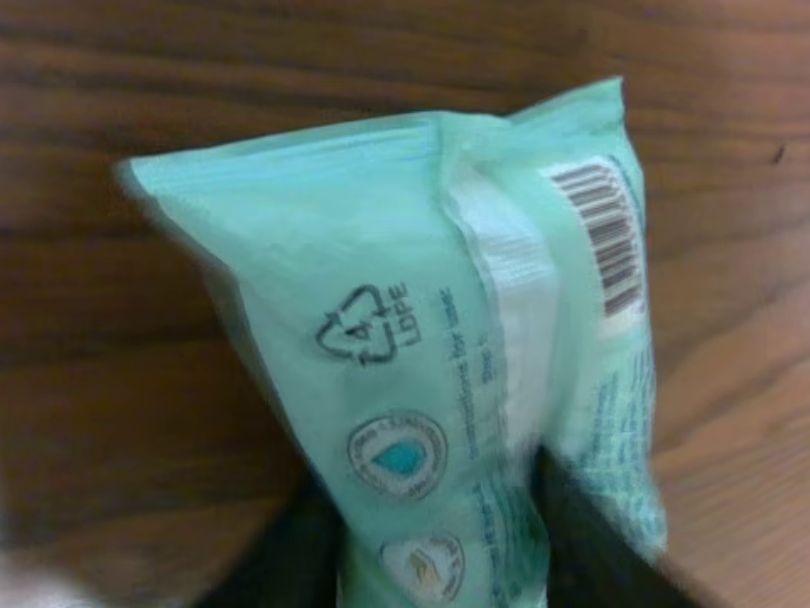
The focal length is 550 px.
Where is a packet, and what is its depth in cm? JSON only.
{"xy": [421, 238], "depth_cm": 7.2}
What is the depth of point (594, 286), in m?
0.085
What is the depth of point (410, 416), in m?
0.073
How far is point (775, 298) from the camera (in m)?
0.159
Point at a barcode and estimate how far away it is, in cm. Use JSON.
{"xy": [589, 183], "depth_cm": 8.7}
